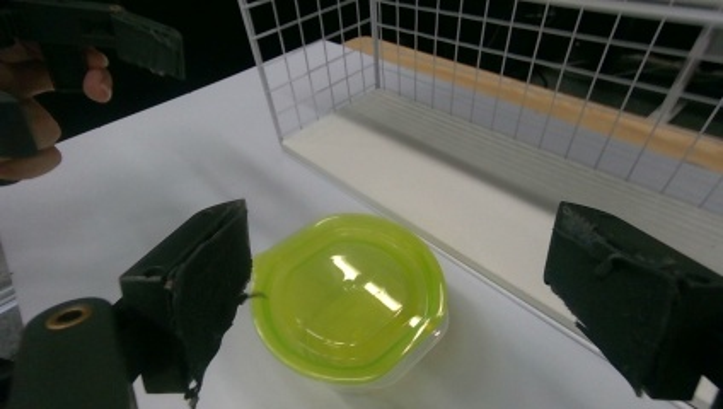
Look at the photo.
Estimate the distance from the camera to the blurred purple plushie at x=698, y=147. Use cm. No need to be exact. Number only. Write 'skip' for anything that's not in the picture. skip
Estimate the distance that separates the surface at x=357, y=183 and the surface at x=640, y=251. Use cm. No need to be exact. Number only. 28
Can the camera see the container right now? yep
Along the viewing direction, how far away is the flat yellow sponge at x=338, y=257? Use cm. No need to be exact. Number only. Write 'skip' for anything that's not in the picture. skip
ok so the surface at x=508, y=203 and the surface at x=451, y=116, which one is further away from the camera in this shot surface at x=451, y=116
